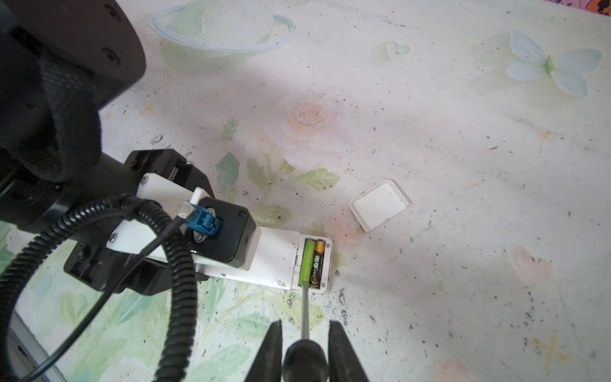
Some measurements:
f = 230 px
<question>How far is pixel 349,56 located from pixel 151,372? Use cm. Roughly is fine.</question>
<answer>43</answer>
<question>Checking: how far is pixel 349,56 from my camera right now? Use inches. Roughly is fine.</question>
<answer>13</answer>
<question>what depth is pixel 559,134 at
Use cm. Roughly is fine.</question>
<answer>26</answer>
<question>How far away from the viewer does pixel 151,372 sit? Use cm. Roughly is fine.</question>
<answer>21</answer>
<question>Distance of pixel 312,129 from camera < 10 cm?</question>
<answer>no</answer>
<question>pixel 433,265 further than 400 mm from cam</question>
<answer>no</answer>
